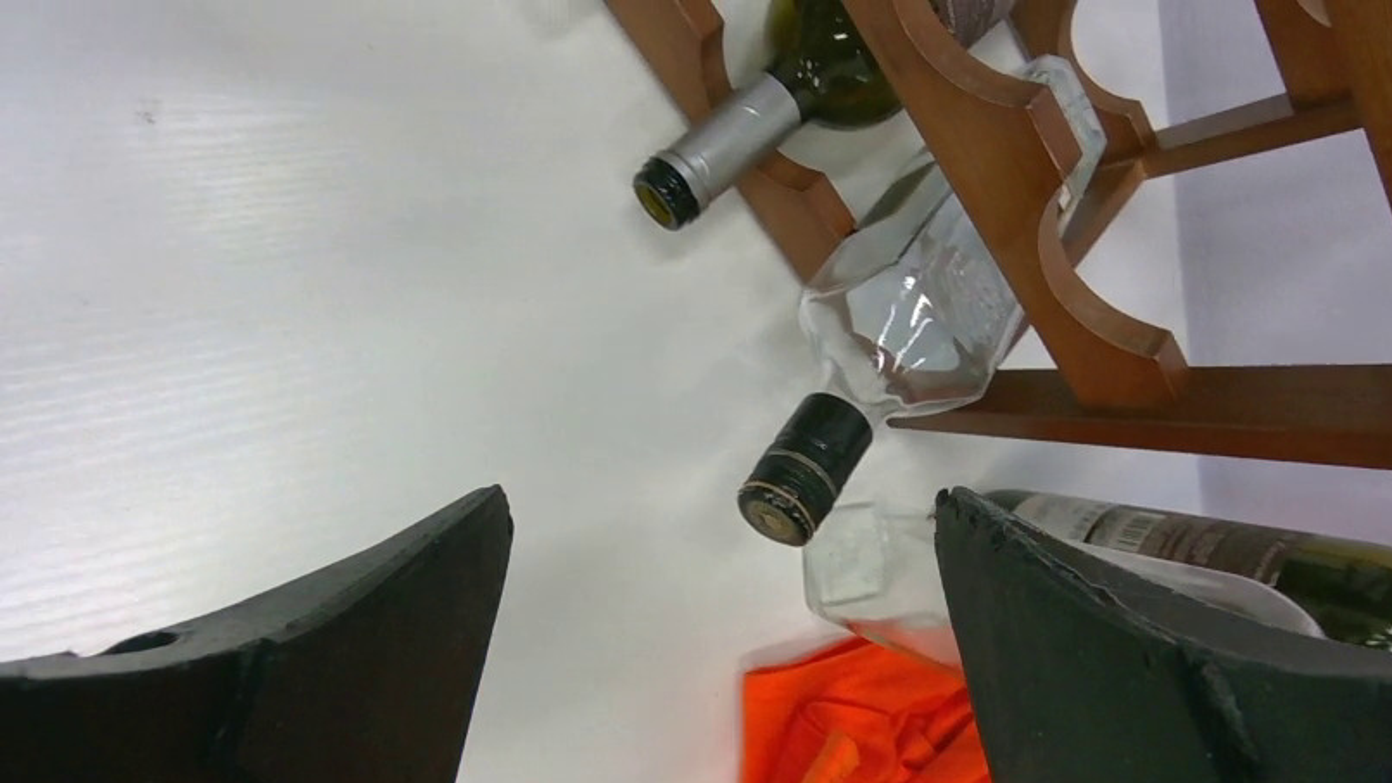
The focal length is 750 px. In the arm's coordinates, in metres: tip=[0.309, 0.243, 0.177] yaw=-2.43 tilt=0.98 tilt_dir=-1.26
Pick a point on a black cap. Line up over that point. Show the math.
Black cap: at (816, 450)
Spot straight below the gripper: (511, 453)
Offset right in the picture ≈ 0.076 m
Offset up in the picture ≈ 0.005 m
Picture right, in the arm's axes = (cos(yaw), sin(yaw)) = (cos(-2.43), sin(-2.43)) = (-0.757, -0.653)
Picture up, in the arm's axes = (-sin(yaw), cos(yaw)) = (0.653, -0.757)
Move = offset right × picture right + offset up × picture up = 0.076 × (-0.757, -0.653) + 0.005 × (0.653, -0.757) = (-0.054, -0.053) m
Goal = tip + move = (0.309, 0.243) + (-0.054, -0.053) = (0.255, 0.190) m
Length of the move = √((-0.054)² + (-0.053)²) = 0.076 m
Lined up already (within 0.02 m)? 0.076 ≥ 0.02, so no
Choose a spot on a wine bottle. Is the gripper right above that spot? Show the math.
Wine bottle: at (1380, 597)
Spot straight below the gripper: (511, 453)
Offset right in the picture ≈ 0.250 m
Offset up in the picture ≈ -0.047 m
Picture right, in the arm's axes = (cos(yaw), sin(yaw)) = (cos(-2.43), sin(-2.43)) = (-0.757, -0.653)
Picture up, in the arm's axes = (-sin(yaw), cos(yaw)) = (0.653, -0.757)
Move = offset right × picture right + offset up × picture up = 0.250 × (-0.757, -0.653) + (-0.047) × (0.653, -0.757) = (-0.220, -0.128) m
Goal = tip + move = (0.309, 0.243) + (-0.220, -0.128) = (0.089, 0.115) m
Length of the move = √((-0.220)² + (-0.128)²) = 0.255 m
Lined up (within 0.02 m)? 0.255 ≥ 0.02, so no
